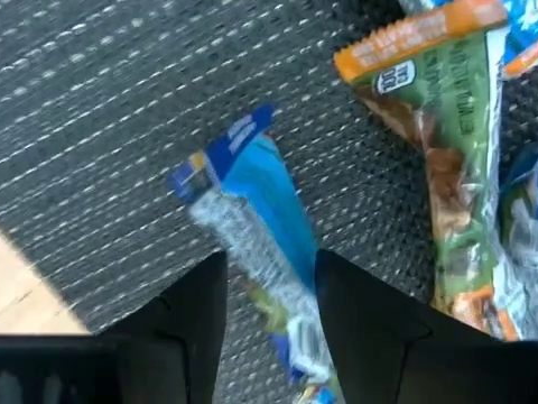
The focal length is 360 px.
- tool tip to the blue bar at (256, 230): 1.4 cm.
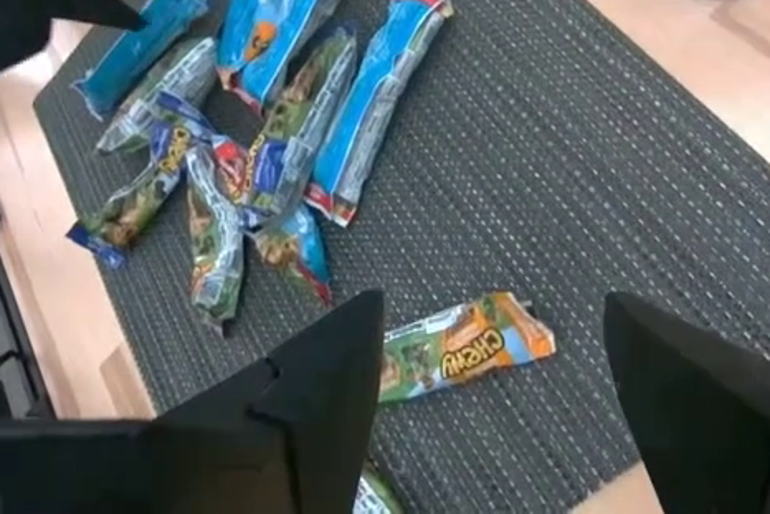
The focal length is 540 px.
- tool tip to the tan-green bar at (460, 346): 14.4 cm.
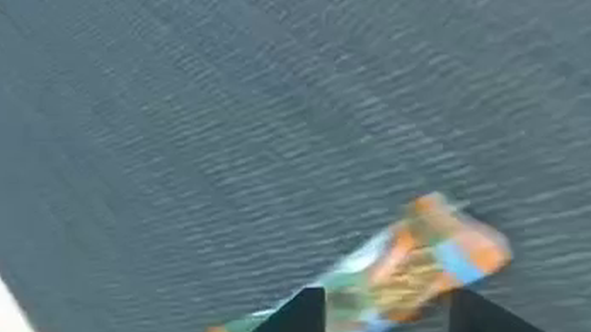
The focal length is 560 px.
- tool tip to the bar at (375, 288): 11.3 cm.
